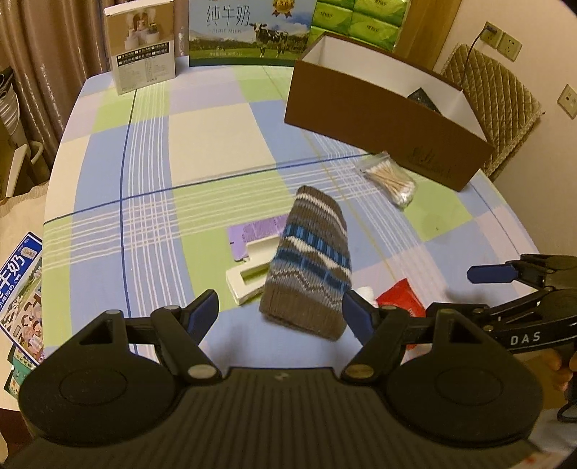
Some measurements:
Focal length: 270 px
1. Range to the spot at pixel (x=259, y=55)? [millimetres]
525 millimetres
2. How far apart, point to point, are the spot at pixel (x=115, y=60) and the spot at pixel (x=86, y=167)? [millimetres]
233 millimetres
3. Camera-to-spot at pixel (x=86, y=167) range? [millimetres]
319 millimetres
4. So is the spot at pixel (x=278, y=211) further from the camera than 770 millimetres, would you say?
no
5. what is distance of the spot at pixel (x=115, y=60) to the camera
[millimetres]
362 millimetres
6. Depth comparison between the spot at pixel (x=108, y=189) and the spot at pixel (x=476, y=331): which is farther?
the spot at pixel (x=108, y=189)
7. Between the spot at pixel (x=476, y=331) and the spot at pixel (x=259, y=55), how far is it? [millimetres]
642 millimetres
